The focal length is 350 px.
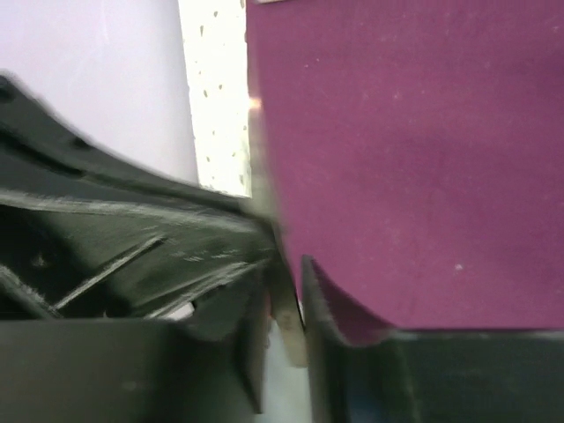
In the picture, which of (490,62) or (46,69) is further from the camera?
(46,69)

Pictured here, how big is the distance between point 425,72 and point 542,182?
12.8 centimetres

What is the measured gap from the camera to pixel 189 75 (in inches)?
25.85

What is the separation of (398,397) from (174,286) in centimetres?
10.8

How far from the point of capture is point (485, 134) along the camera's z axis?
0.269 metres

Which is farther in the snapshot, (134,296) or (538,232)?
(538,232)

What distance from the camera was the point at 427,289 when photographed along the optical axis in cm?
35.2

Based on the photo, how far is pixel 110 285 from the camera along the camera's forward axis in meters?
0.129

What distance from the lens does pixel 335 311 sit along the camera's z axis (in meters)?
0.083

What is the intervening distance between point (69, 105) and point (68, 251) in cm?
61.8

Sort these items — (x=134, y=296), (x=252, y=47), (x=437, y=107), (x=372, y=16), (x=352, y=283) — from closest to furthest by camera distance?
(x=134, y=296), (x=437, y=107), (x=372, y=16), (x=352, y=283), (x=252, y=47)

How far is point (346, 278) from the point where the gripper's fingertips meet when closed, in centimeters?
31.4

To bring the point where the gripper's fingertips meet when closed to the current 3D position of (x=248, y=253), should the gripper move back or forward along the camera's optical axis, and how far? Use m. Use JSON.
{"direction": "back", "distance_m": 0.038}

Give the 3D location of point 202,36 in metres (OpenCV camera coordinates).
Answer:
(-0.146, -0.304, 0.579)

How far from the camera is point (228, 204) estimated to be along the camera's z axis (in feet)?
0.362

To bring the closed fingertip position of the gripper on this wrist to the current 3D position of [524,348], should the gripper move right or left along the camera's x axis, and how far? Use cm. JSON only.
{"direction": "right", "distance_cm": 2.3}

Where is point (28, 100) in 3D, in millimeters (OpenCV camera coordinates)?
(-95, -43, 126)

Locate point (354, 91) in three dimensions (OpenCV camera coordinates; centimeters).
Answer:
(6.8, -13.0, 35.7)

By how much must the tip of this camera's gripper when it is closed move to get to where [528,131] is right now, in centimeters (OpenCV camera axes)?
(17.3, -7.9, 9.7)

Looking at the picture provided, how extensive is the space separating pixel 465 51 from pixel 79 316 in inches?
11.89

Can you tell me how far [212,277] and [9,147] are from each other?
0.256ft

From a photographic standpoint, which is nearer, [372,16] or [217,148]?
[372,16]

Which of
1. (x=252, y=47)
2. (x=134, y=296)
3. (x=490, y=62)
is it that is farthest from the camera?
(x=252, y=47)

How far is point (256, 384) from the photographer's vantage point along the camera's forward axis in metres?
0.077

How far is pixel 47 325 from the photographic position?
0.034 m

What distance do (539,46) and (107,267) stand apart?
0.287 metres

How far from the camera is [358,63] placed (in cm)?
34.5
